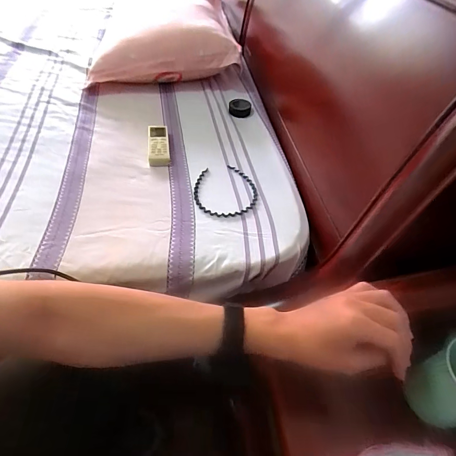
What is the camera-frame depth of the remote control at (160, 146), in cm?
66.9
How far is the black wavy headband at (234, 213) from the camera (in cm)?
59.9
